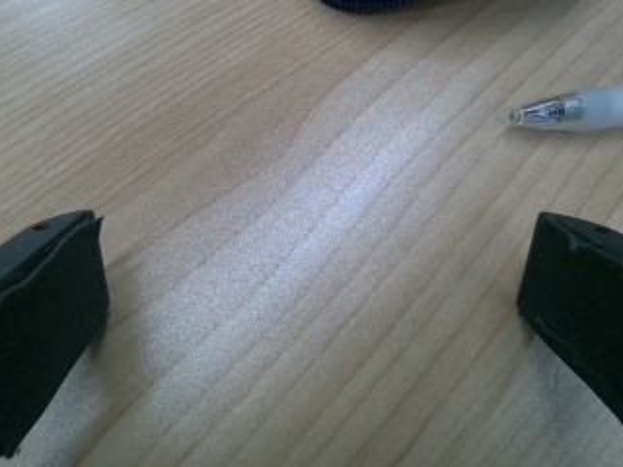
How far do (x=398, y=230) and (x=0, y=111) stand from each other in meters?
0.112

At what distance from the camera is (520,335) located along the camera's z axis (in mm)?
97

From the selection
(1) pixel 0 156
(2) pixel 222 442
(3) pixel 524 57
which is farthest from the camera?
(3) pixel 524 57

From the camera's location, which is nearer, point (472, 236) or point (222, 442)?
point (222, 442)

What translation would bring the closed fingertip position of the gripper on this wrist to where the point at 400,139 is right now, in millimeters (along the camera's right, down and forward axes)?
(21, -33, 2)

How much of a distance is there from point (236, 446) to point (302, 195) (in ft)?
0.193

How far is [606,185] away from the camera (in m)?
0.114

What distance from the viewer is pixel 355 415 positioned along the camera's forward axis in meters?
0.088

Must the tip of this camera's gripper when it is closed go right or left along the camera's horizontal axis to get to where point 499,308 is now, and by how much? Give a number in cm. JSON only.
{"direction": "right", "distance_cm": 4.0}

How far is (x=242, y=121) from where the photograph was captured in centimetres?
11.4

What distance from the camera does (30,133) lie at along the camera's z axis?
0.356 ft

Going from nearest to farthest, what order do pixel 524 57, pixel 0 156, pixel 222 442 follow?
pixel 222 442 < pixel 0 156 < pixel 524 57

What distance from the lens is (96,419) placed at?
8.4 centimetres

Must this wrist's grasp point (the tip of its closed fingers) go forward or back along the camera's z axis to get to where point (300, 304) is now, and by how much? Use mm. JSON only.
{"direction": "back", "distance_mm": 18}

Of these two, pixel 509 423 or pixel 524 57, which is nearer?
pixel 509 423

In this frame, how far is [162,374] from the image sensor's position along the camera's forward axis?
0.088 meters

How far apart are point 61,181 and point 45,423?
0.187ft

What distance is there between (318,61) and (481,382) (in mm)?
95

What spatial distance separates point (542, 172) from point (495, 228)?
2.3 centimetres

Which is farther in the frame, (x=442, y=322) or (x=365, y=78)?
(x=365, y=78)

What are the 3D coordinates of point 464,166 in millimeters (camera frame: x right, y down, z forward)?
(40, -18, 114)

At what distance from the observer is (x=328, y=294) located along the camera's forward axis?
0.097 metres

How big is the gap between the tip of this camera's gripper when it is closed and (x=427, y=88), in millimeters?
59

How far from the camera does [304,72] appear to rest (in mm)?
123

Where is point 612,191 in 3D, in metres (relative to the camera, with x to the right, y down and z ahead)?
(0.078, -0.011, 0.113)

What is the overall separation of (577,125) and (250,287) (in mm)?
95

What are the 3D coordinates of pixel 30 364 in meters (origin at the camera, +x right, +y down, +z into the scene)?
(-0.042, 0.020, 0.060)
